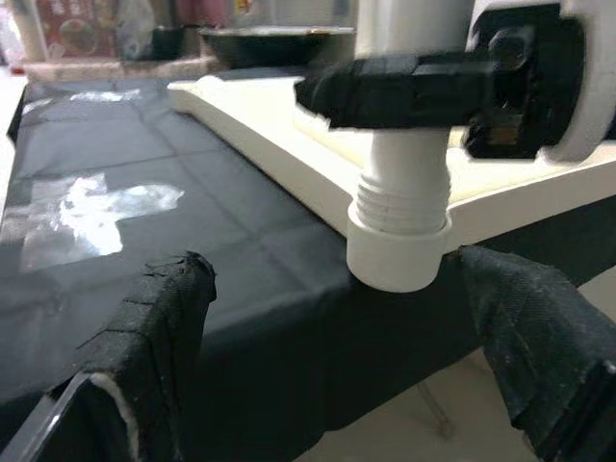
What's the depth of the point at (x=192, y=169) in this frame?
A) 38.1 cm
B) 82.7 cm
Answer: A)
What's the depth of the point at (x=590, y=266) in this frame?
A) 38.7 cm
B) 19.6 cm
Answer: A)
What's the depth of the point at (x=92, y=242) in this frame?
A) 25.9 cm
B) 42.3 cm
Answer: A)
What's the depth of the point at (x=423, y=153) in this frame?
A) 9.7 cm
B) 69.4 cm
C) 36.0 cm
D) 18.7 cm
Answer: D)
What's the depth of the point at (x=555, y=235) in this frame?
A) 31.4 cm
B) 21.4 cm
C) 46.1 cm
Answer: A)
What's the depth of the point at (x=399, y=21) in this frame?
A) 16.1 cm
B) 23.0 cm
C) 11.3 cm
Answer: A)
